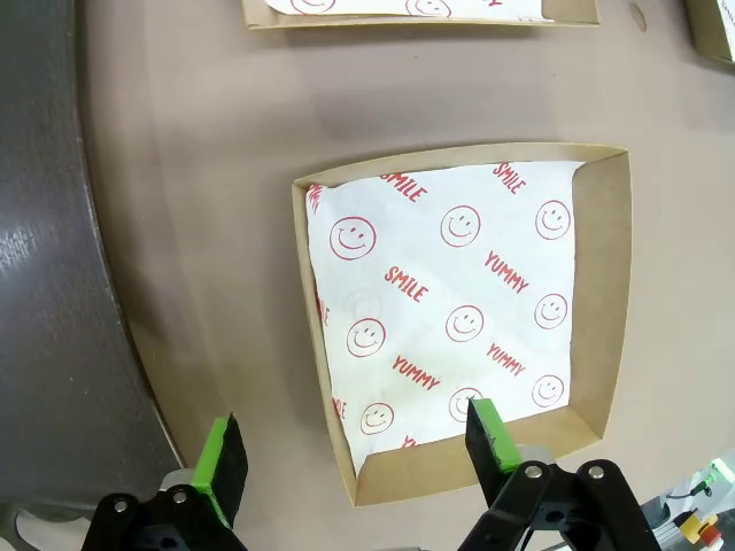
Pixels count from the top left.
I'm trying to figure out if the empty lined box at x=459, y=311 or pixel x=363, y=98 is closer to the camera. Which? Tell me briefly.
Closer: pixel x=363, y=98
Please tell me the depth of pixel x=451, y=410 as seen from the camera. Tell me briefly.
The camera is 19.7 cm from pixel x=451, y=410.
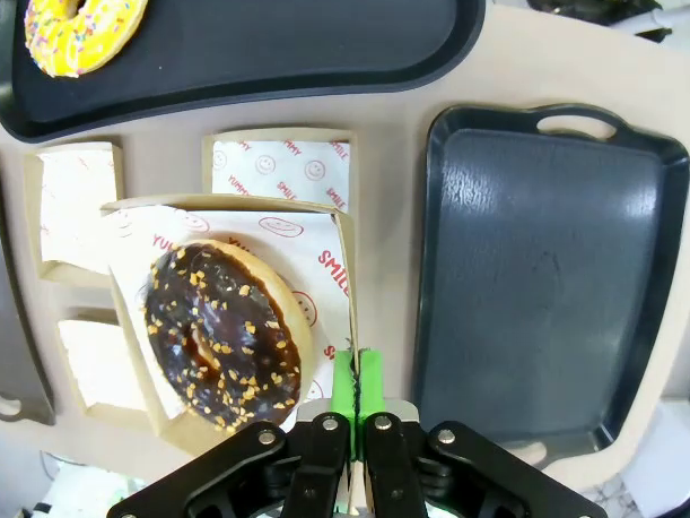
I'm trying to figure out if the black tray at x=551, y=300 or the chocolate donut at x=225, y=329 is closer to the camera. Which? Tell me briefly.
Closer: the chocolate donut
Please tell me the depth of pixel x=168, y=357 as seen from the camera. Tell me briefly.
The camera is 15.4 cm from pixel x=168, y=357.
